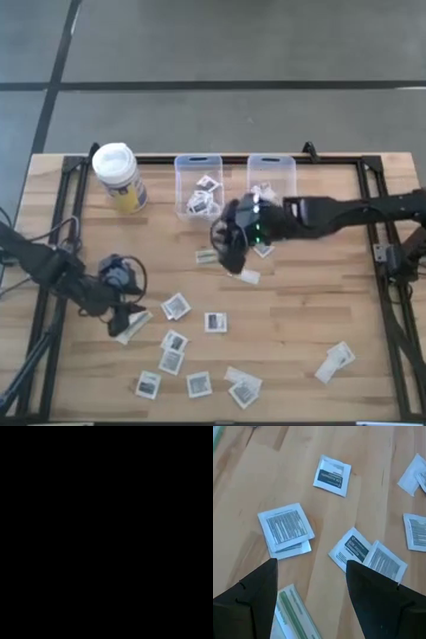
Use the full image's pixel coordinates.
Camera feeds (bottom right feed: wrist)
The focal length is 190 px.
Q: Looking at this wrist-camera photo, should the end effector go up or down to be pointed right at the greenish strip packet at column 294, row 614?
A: down
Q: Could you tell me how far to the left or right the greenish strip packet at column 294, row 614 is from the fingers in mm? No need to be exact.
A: 13 mm left
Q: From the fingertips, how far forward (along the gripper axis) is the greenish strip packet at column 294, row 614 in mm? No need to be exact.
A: 67 mm
